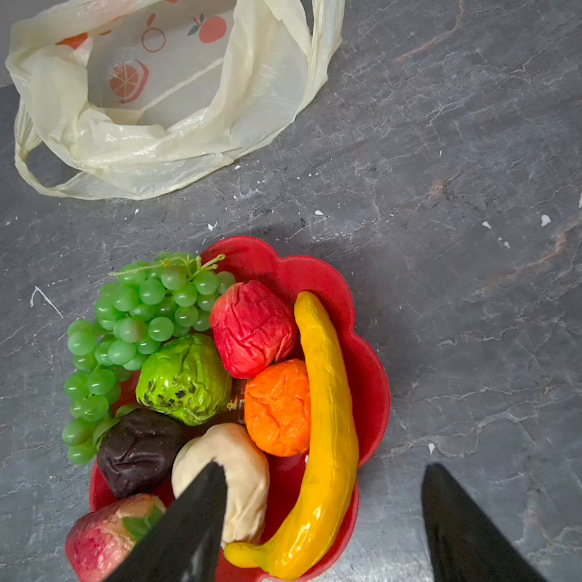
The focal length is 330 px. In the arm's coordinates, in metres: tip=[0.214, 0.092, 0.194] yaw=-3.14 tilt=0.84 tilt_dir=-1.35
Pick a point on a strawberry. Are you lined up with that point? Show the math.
Strawberry: at (102, 539)
Going straight down, the gripper lands at: (370, 442)
Offset right in the picture ≈ -0.158 m
Offset up in the picture ≈ -0.049 m
Picture right, in the arm's axes = (cos(yaw), sin(yaw)) = (cos(-3.14), sin(-3.14)) = (-1.000, -0.002)
Picture up, in the arm's axes = (-sin(yaw), cos(yaw)) = (0.002, -1.000)
Move = offset right * picture right + offset up * picture up = -0.158 * (-1.000, -0.002) + (-0.049) * (0.002, -1.000) = (0.158, 0.049) m
Goal = tip + move = (0.214, 0.092) + (0.158, 0.049) = (0.372, 0.141) m
Distance to move = sqrt(0.158^2 + 0.049^2) = 0.165 m
Lined up (within 0.02 m)? 0.165 >= 0.02, so no
